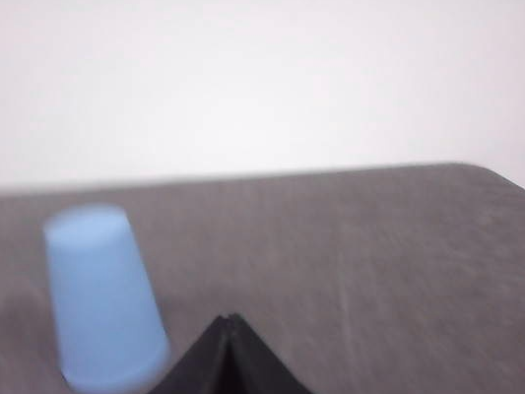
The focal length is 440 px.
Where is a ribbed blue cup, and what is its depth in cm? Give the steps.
Position in the image: (112, 340)
Opposite edges: (53, 306), (152, 293)
Apparent size = sqrt((152 - 53)^2 + (306 - 293)^2) = 100 px
Real size: about 7.0 cm
Distance = focal length * real size / apparent size = 440 * 7.0 / 100 = 30.8 cm
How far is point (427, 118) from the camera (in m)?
0.710
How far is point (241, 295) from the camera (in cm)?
40.3
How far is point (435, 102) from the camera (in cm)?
70.0
